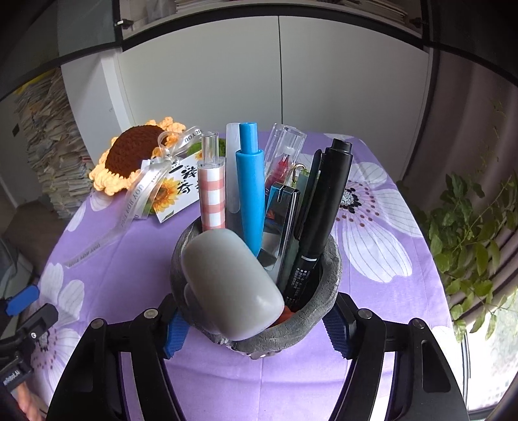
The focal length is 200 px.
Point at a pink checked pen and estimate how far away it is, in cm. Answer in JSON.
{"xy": [212, 194], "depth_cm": 8.0}
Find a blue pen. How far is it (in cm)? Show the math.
Position in the image: (249, 184)
Opposite edges: (239, 190), (264, 188)
Apparent size = √((264 − 239)² + (190 − 188)²) = 25 px
Physical size ≈ 1.0 cm
Distance = focal length × physical size ÷ apparent size = 200 × 1.0 ÷ 25 = 8.0 cm
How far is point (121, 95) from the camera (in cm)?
47.5
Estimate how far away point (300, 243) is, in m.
0.088
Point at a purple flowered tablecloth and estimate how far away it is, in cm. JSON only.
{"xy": [310, 380], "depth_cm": 11.9}
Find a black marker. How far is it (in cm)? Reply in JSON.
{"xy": [320, 207], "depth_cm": 7.9}
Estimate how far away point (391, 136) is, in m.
0.577
